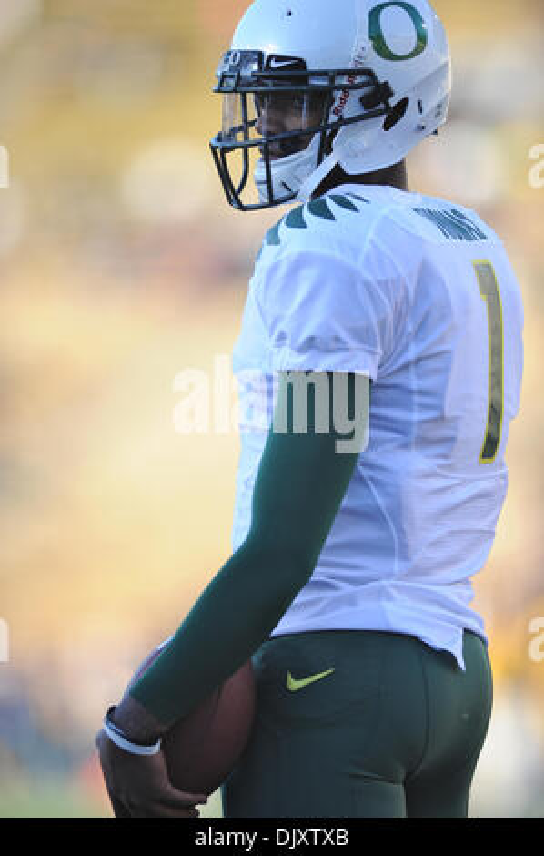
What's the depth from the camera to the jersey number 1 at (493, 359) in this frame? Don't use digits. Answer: two hundred fifty-five centimetres
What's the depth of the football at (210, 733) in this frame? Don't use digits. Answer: two hundred forty-three centimetres
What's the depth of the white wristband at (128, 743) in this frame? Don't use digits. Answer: two hundred thirty-seven centimetres
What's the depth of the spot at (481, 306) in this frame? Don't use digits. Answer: two hundred fifty-three centimetres
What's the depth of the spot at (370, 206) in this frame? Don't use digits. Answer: two hundred forty-eight centimetres
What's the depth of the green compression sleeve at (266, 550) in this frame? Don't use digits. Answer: two hundred thirty-three centimetres
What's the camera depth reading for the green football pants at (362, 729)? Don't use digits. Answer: two hundred forty-two centimetres
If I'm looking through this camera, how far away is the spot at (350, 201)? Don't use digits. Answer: two hundred forty-nine centimetres
